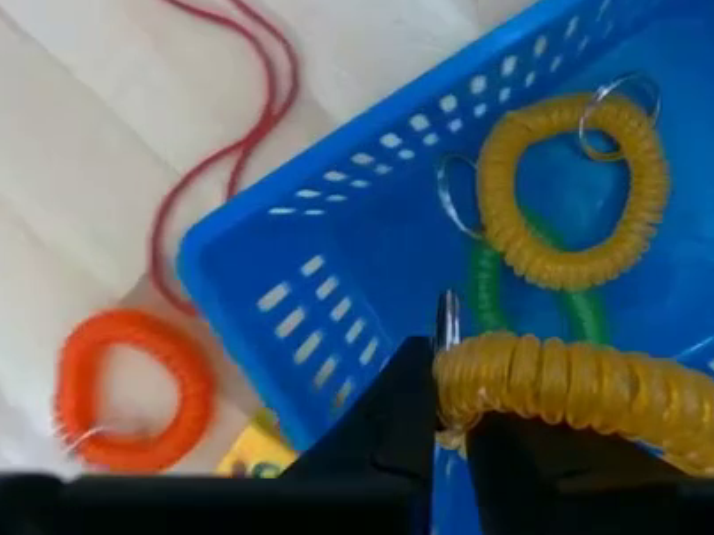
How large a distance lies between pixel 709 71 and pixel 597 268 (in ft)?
0.194

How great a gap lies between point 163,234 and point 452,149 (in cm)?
8.9

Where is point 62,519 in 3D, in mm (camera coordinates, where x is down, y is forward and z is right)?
(15, 36, -18)

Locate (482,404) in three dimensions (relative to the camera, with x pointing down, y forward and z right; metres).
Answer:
(0.019, 0.079, 0.017)

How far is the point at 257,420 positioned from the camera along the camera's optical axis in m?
0.177

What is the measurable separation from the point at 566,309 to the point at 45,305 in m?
0.159

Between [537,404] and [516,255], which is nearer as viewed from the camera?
[537,404]

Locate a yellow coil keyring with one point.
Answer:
(605, 390)

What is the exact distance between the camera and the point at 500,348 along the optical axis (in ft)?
0.258

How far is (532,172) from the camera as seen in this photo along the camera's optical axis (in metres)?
0.156

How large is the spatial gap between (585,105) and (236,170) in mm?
98

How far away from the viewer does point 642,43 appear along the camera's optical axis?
145 mm

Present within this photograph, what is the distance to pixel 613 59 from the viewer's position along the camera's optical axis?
0.147m

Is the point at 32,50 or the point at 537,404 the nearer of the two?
the point at 537,404

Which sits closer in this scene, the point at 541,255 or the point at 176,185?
the point at 541,255

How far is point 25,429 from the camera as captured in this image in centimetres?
19.7

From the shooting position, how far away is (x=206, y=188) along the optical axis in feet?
0.564

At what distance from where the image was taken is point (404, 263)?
0.166 m
